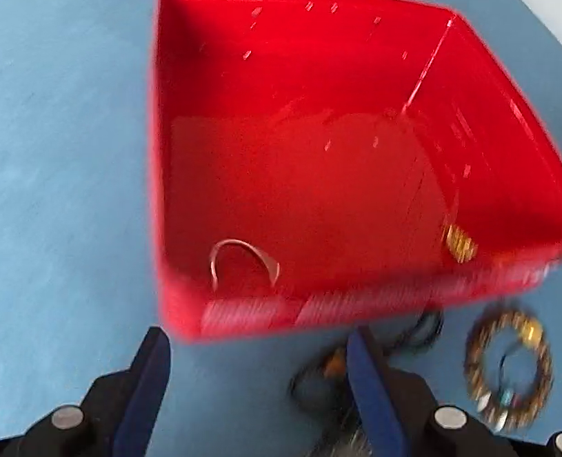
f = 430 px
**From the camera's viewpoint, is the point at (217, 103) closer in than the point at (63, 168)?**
Nope.

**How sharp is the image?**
Somewhat blurry, with motion blur.

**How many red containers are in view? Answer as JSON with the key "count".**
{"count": 1}

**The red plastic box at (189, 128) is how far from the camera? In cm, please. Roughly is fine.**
28

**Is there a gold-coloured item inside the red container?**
Yes, there is a gold-coloured item near its right side.

